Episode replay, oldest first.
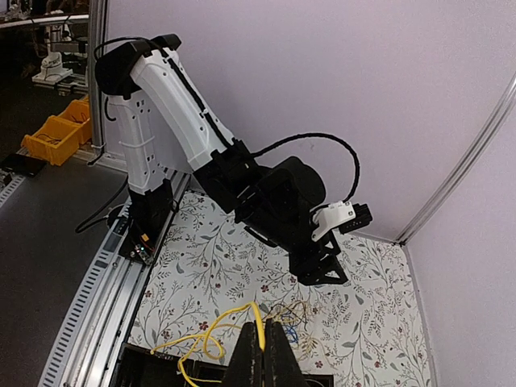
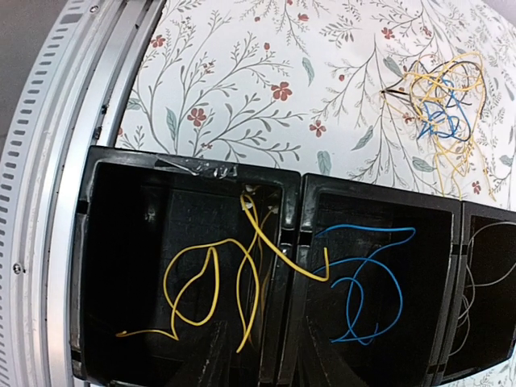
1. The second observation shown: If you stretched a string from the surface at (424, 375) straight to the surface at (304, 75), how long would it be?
26.8 centimetres
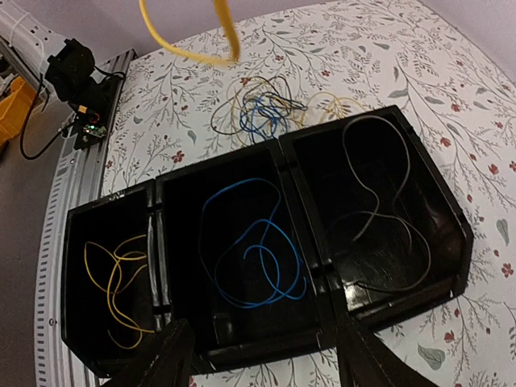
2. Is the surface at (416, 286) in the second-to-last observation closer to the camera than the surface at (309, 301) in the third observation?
yep
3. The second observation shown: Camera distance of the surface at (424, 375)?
14.2 centimetres
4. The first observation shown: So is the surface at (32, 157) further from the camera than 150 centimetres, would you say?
nope
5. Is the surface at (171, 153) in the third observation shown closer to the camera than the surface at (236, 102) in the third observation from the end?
yep
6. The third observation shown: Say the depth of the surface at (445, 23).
41.1 centimetres
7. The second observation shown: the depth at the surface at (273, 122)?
22.8 centimetres
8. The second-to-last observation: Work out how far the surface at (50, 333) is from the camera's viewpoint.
17.9 centimetres
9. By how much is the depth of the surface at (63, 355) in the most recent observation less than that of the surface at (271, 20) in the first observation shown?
24.6 centimetres
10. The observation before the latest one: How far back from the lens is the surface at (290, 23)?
24.4 centimetres
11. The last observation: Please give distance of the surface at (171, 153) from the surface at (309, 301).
26.2 centimetres
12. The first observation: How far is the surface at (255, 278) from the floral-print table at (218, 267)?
8.5 centimetres
